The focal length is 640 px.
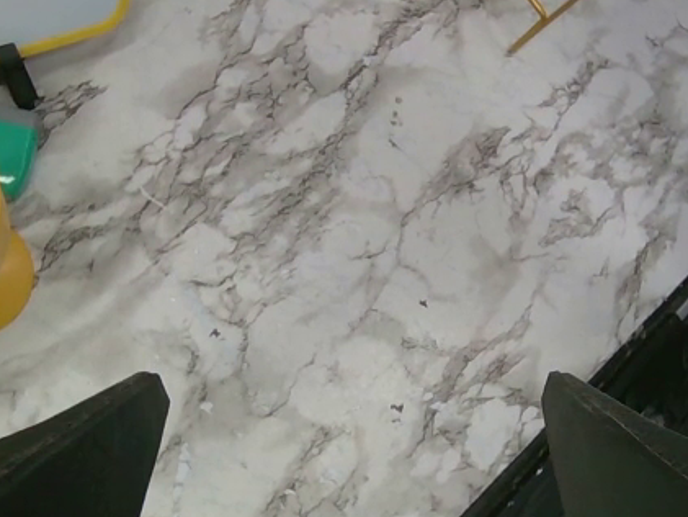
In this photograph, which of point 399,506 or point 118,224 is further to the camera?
point 399,506

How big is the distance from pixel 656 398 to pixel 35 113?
50.8 cm

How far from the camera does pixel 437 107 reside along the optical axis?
1.677 feet

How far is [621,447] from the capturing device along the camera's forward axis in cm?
9.8

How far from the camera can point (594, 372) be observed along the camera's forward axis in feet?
1.699

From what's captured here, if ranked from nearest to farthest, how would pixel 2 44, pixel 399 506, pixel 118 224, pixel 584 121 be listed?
pixel 2 44
pixel 118 224
pixel 399 506
pixel 584 121

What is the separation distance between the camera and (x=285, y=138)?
0.459 meters

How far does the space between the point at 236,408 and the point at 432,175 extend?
0.228 meters

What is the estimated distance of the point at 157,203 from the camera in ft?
1.373

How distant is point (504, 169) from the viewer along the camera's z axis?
1.718ft

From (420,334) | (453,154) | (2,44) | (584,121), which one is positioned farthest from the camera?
(584,121)

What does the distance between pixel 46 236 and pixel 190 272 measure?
0.280ft

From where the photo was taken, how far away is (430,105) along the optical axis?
0.509 meters

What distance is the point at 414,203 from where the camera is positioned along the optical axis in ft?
1.597

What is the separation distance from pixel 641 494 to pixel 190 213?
1.212ft

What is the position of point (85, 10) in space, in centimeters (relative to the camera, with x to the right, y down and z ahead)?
(-14.7, -14.1, 38.4)

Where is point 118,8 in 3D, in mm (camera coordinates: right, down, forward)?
(-132, -146, 395)

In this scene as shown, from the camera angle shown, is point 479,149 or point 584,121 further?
point 584,121

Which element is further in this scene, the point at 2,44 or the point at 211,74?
the point at 211,74

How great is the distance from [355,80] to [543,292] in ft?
0.730

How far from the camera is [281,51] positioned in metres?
0.472

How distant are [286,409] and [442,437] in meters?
0.119

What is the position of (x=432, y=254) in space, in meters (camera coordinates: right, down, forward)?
(0.067, -0.003, 0.484)
